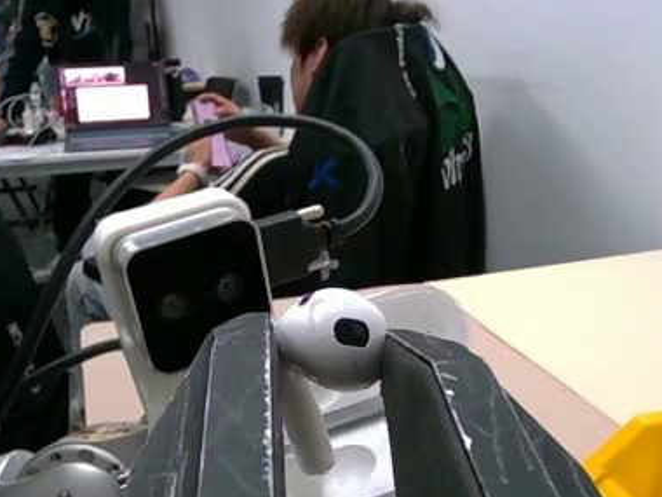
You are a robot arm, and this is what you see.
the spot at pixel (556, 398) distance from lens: 563 mm.
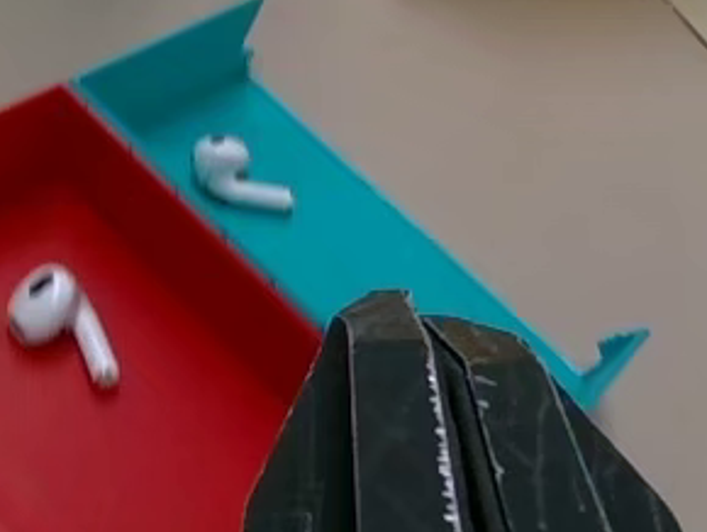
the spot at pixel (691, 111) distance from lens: 385 mm.
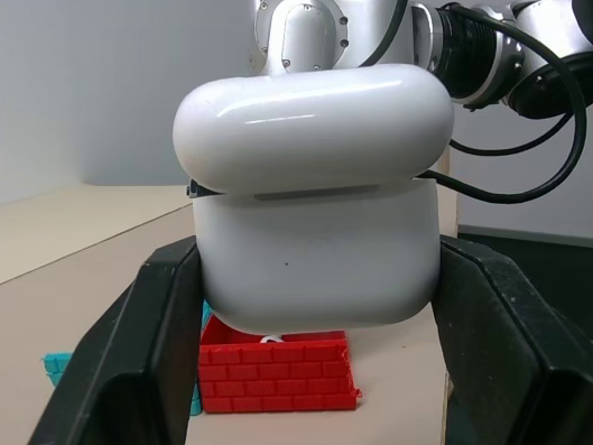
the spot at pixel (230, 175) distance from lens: 76 mm.
